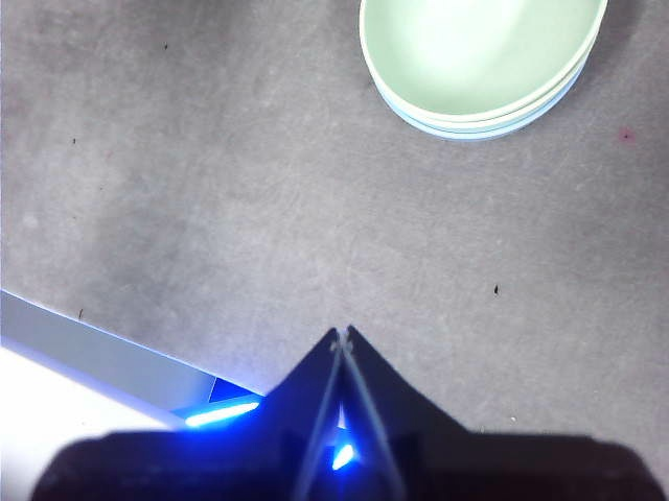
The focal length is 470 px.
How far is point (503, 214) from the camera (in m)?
0.33
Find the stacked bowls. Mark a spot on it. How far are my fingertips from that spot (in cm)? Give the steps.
Where the fingertips would meet: pixel (342, 339), depth ≈ 13.4 cm
Stacked bowls: pixel (483, 63), depth ≈ 33.9 cm
Ahead = object depth − fingertip depth = 33.9 − 13.4 = 20.5 cm
Right of the fingertips ≈ 10.1 cm
Down from the fingertips ≈ -15.9 cm
Distance = √(ahead² + right² + down²) = √(20.5² + 10.1² + (-15.9)²) = 27.8 cm
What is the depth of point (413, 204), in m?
0.35
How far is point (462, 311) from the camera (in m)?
0.34
